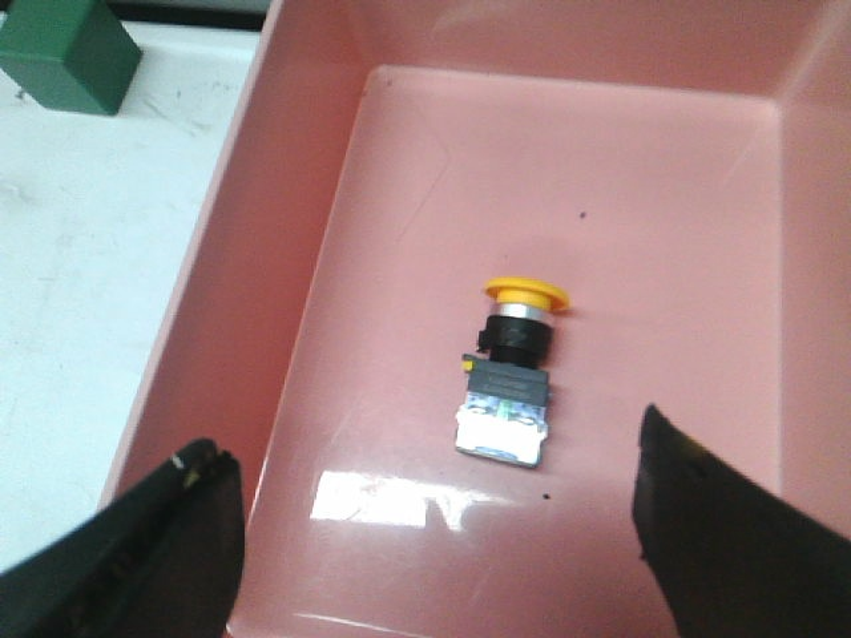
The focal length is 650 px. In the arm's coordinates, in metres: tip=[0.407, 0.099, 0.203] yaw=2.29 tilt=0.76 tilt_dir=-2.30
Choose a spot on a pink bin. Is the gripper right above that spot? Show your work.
Pink bin: at (305, 225)
Going straight down, the gripper lands at: (486, 538)
Offset right in the picture ≈ -0.077 m
Offset up in the picture ≈ 0.139 m
Picture right, in the arm's axes = (cos(yaw), sin(yaw)) = (cos(2.29), sin(2.29)) = (-0.659, 0.752)
Picture up, in the arm's axes = (-sin(yaw), cos(yaw)) = (-0.752, -0.659)
Move = offset right × picture right + offset up × picture up = -0.077 × (-0.659, 0.752) + 0.139 × (-0.752, -0.659) = (-0.054, -0.150) m
Goal = tip + move = (0.407, 0.099) + (-0.054, -0.150) = (0.353, -0.051) m
Length of the move = √((-0.054)² + (-0.150)²) = 0.159 m
Lined up (within 0.02 m)? 0.159 ≥ 0.02, so no
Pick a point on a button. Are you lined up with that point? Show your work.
Button: at (511, 376)
Going straight down, the gripper lands at: (486, 538)
Offset right in the picture ≈ 0.014 m
Offset up in the picture ≈ 0.060 m
Picture right, in the arm's axes = (cos(yaw), sin(yaw)) = (cos(2.29), sin(2.29)) = (-0.659, 0.752)
Picture up, in the arm's axes = (-sin(yaw), cos(yaw)) = (-0.752, -0.659)
Move = offset right × picture right + offset up × picture up = 0.014 × (-0.659, 0.752) + 0.060 × (-0.752, -0.659) = (-0.054, -0.029) m
Goal = tip + move = (0.407, 0.099) + (-0.054, -0.029) = (0.353, 0.070) m
Length of the move = √((-0.054)² + (-0.029)²) = 0.061 m
Lined up (within 0.02 m)? 0.061 ≥ 0.02, so no
